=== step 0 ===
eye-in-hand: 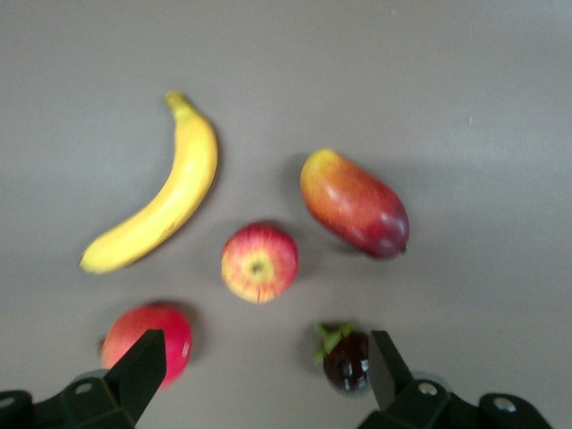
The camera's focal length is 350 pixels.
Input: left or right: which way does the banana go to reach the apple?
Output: right
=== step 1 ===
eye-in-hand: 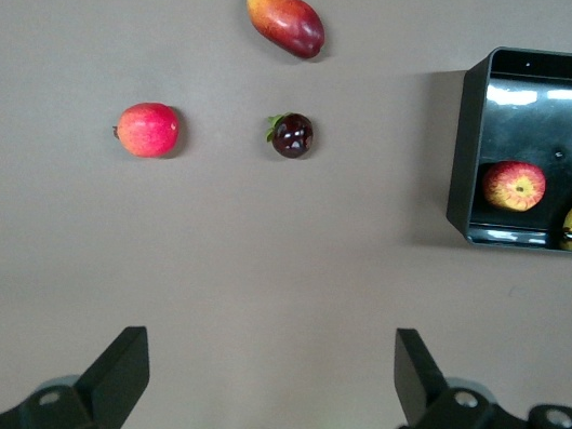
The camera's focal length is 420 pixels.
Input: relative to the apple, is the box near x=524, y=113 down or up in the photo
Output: up
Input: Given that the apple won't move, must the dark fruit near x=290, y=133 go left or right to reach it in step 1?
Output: right
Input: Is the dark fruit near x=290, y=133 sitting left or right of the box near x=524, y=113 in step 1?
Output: left
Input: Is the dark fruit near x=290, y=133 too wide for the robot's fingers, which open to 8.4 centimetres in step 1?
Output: no
